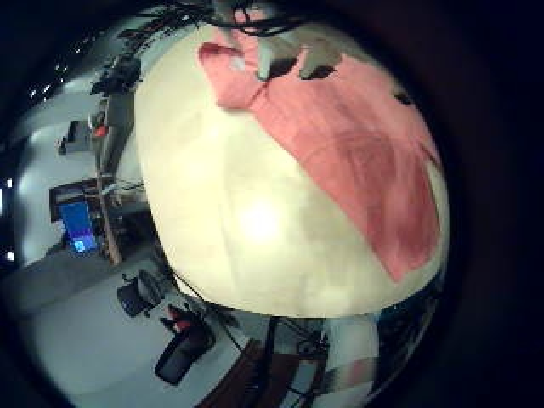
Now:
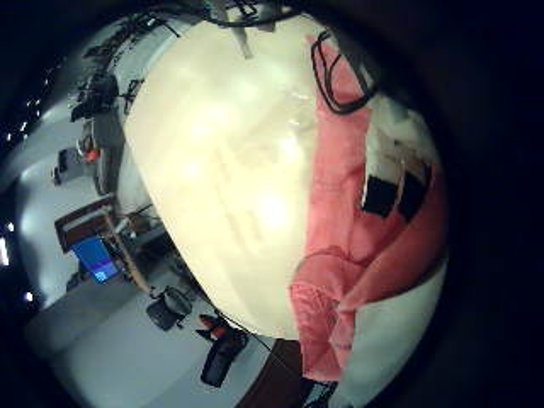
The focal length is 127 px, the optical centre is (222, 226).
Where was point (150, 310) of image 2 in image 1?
[121, 293]
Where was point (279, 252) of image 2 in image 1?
[216, 141]
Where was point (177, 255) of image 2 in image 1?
[157, 240]
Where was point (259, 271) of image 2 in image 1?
[200, 173]
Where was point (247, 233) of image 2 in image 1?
[193, 134]
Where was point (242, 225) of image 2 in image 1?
[190, 128]
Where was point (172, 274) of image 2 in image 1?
[151, 262]
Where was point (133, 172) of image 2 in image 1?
[134, 156]
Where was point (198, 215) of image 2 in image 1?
[163, 135]
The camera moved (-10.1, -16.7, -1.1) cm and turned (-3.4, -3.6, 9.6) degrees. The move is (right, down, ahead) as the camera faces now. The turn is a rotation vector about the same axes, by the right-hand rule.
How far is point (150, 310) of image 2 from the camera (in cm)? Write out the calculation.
In image 1: (121, 293)
Lens distortion: too large to triangulate
Depth ≈ 141.2 cm
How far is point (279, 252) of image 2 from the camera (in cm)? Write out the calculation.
In image 1: (216, 141)
Lens distortion: too large to triangulate
Depth ≈ 16.7 cm
